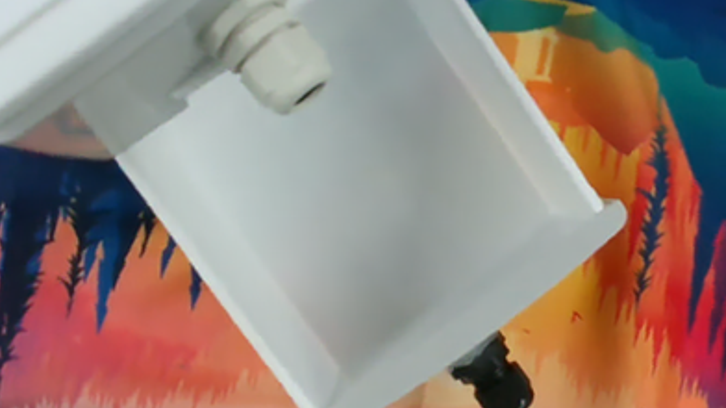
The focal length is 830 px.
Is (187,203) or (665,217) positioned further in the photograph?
(665,217)

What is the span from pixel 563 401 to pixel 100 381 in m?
0.242

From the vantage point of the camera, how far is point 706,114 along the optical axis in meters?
0.428

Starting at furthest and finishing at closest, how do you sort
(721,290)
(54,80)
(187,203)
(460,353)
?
(721,290) > (187,203) > (460,353) > (54,80)

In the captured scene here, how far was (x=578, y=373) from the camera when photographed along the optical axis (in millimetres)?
431

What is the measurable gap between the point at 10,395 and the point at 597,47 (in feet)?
1.164

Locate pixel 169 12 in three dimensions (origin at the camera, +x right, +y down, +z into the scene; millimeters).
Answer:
(-56, -55, 253)

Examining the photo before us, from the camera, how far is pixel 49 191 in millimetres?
450

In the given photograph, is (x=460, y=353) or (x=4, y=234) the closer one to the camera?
(x=460, y=353)

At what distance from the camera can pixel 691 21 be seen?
0.430 m

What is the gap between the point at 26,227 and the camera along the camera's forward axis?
0.451m

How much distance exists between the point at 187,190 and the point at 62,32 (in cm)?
17.0

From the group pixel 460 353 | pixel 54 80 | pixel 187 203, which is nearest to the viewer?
pixel 54 80

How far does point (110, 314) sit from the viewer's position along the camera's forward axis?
449 millimetres

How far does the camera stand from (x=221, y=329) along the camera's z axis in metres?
0.447

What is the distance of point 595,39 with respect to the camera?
17.06 inches

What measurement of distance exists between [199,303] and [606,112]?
0.236m

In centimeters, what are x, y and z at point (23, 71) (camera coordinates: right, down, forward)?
(-9.4, -3.7, 24.7)

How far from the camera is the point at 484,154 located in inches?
16.96

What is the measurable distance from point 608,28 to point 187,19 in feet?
0.826

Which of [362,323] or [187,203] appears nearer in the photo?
[187,203]

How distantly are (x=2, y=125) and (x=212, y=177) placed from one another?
18.1 centimetres

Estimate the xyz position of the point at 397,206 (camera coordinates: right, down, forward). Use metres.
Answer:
(0.018, 0.001, 0.434)
